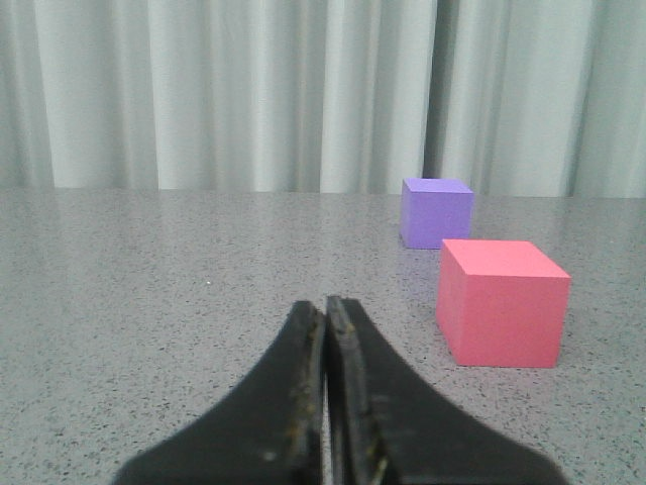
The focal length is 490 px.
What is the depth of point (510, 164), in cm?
72.3
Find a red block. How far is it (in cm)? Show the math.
Location: (503, 292)
Opposite edges: (437, 301), (565, 305)
Size in the image = √((565 - 437)² + (305 - 301)²) = 128 px
Physical size ≈ 8.0 cm
Distance = focal length · physical size / size in the image = 490 · 8.0 / 128 = 30.6 cm
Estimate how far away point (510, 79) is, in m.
0.69
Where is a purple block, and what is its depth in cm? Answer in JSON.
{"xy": [436, 204], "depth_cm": 47.9}
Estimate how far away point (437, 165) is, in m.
0.72
